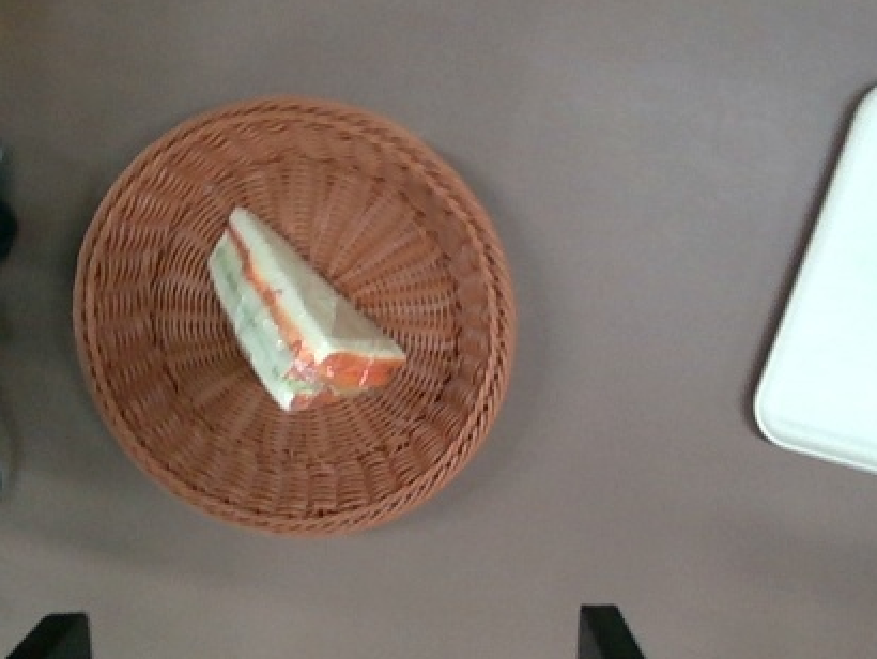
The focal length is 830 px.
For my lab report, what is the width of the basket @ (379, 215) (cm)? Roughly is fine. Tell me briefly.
Close to 29 centimeters.

